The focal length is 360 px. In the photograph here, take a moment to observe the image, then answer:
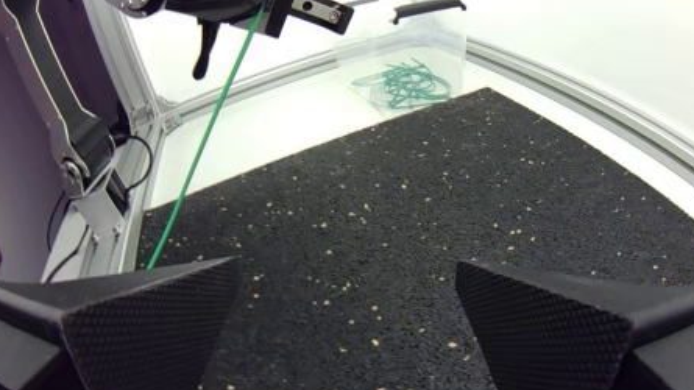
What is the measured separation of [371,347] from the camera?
0.845 feet

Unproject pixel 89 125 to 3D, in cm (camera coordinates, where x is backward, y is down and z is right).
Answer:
(-35.5, -8.2, -32.5)

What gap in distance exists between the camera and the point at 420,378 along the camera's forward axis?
22.9cm

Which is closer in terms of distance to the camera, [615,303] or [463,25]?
[615,303]

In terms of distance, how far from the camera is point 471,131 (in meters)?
0.458

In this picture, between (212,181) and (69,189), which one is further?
(212,181)

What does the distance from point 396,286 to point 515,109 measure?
34.5 centimetres

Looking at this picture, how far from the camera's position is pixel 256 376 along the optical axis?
253mm

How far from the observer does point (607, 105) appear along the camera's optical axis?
1.337 feet

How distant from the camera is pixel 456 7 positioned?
43.1 centimetres

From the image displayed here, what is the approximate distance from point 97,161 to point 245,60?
481 millimetres

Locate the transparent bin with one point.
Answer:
(414, 25)

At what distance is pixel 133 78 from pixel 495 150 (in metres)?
0.728

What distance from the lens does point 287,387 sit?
0.794 feet

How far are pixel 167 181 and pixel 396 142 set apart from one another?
38.3 cm

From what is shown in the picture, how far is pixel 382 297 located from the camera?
292 millimetres

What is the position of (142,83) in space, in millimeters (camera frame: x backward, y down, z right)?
(-668, -242, -456)

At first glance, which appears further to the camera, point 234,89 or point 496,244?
point 234,89
